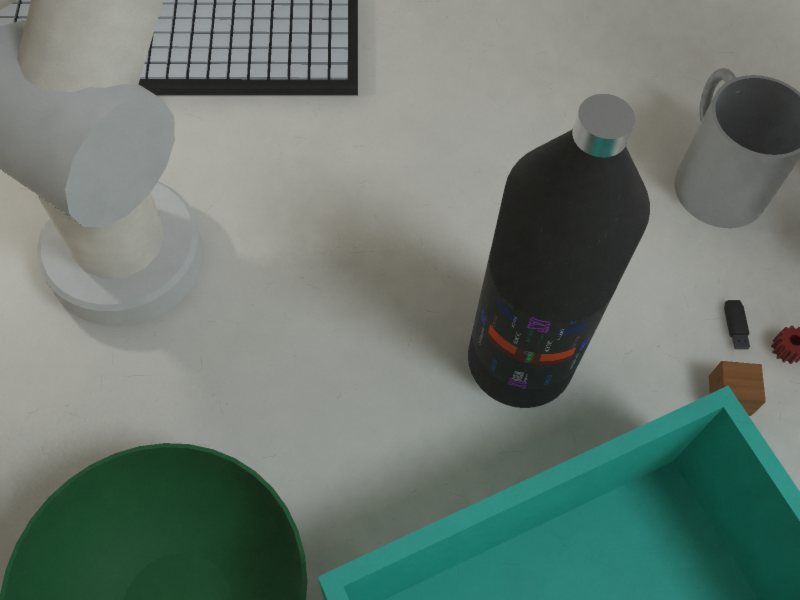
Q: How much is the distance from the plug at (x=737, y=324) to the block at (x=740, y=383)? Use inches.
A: 2.7 inches
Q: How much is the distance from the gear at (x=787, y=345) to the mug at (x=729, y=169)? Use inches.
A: 6.0 inches
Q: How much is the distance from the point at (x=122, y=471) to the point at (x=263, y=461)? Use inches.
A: 4.4 inches
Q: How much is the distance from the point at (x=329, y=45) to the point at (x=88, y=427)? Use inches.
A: 16.7 inches
